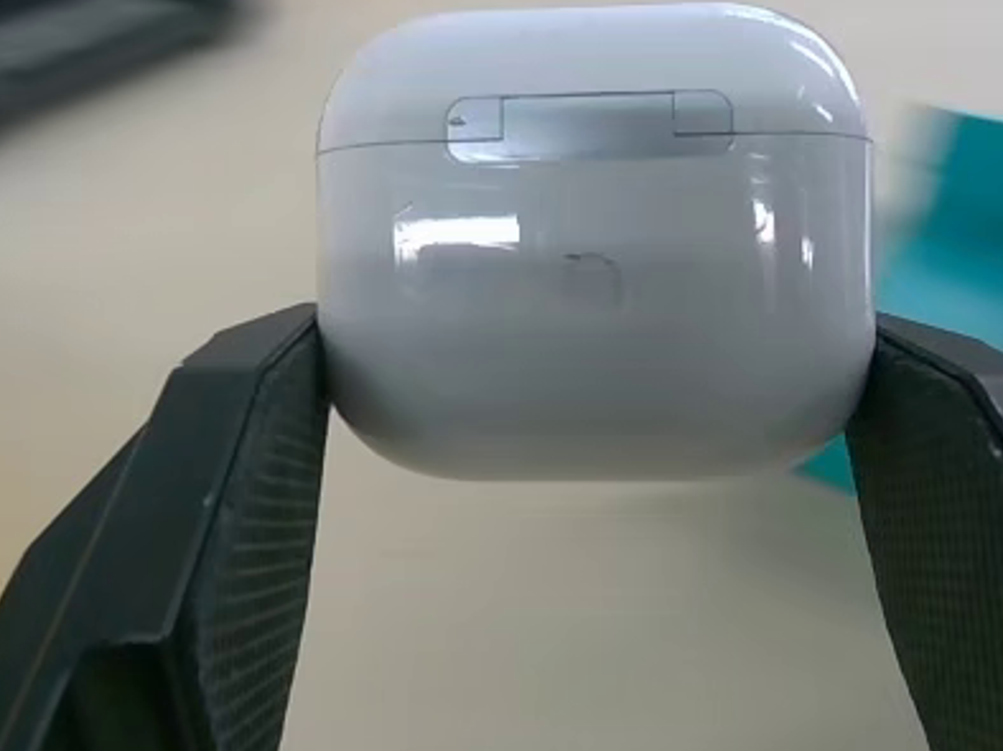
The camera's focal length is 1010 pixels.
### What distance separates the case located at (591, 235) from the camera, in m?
Approximately 0.088 m

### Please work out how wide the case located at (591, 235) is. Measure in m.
Approximately 0.051 m

